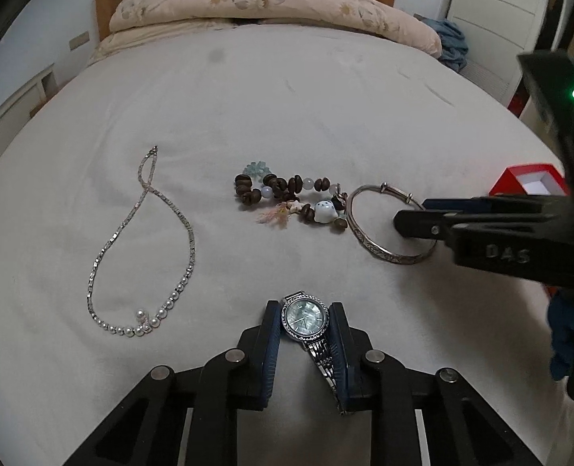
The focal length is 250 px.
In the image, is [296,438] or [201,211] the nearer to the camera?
[296,438]

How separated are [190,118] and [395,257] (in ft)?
0.796

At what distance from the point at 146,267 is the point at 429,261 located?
18.0cm

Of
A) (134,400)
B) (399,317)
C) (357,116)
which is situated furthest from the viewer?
(357,116)

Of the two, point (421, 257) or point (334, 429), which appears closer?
point (334, 429)

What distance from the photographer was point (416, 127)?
257 mm

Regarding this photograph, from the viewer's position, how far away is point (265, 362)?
0.242ft

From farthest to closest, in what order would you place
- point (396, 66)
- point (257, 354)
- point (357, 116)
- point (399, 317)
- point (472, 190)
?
point (396, 66)
point (357, 116)
point (472, 190)
point (399, 317)
point (257, 354)

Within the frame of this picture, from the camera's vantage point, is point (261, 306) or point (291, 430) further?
point (261, 306)

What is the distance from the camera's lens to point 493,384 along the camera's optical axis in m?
0.090

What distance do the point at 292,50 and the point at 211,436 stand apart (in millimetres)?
620

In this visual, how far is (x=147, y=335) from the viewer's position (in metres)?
0.108

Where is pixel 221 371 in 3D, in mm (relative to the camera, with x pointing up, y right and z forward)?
(-41, -20, 63)

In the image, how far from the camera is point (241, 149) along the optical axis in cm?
19.9

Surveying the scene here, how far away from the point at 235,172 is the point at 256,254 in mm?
75

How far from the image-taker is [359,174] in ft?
0.616

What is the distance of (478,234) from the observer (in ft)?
0.265

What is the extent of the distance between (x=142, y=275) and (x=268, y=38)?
28.75 inches

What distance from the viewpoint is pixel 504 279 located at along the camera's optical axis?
13.6 centimetres

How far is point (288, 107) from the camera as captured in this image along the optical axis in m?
0.251

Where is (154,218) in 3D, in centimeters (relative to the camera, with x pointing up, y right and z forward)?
(1.1, -9.2, 15.2)

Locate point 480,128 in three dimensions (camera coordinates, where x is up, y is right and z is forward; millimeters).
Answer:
(197, 342, 311)

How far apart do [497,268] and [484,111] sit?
1.957 ft
